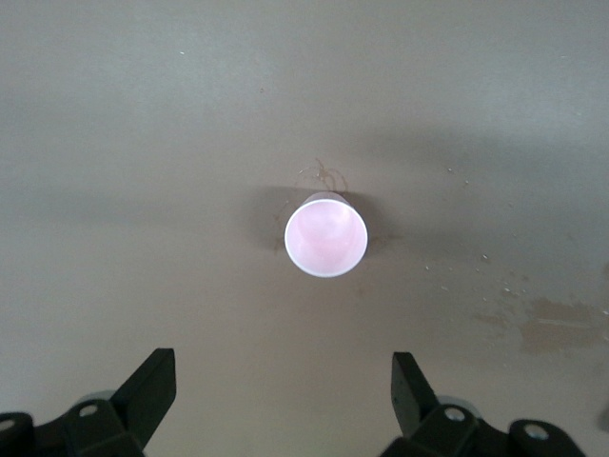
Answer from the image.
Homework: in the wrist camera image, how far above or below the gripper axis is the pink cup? Up by 0.035m.
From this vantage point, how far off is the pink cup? 0.428m.
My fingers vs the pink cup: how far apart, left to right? Right by 0.032m.
